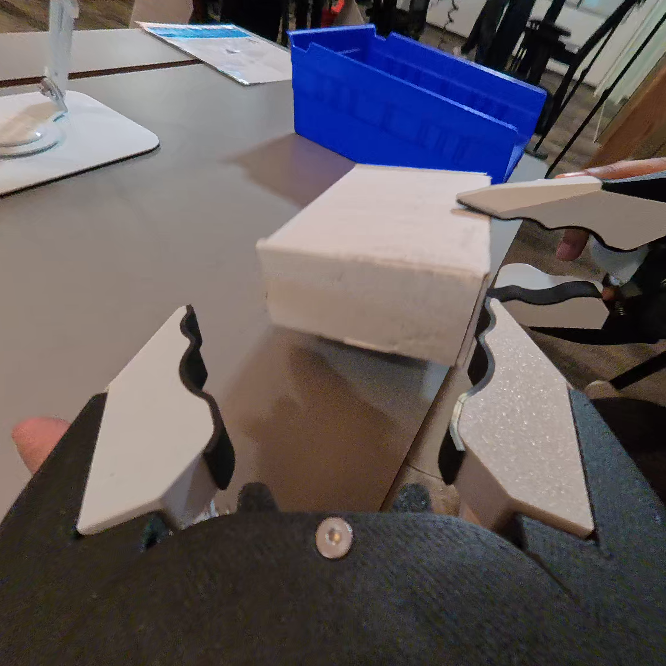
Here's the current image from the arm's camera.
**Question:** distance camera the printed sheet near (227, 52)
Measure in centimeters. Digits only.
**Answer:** 57.7

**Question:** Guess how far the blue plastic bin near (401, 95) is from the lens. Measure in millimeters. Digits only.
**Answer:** 323

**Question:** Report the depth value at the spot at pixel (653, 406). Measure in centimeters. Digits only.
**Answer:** 25.1

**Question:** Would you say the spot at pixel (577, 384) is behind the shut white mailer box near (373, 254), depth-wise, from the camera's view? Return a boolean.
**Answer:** true

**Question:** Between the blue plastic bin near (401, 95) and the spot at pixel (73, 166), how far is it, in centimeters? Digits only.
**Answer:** 33.4

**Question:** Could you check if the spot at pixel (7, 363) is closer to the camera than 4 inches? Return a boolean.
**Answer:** false

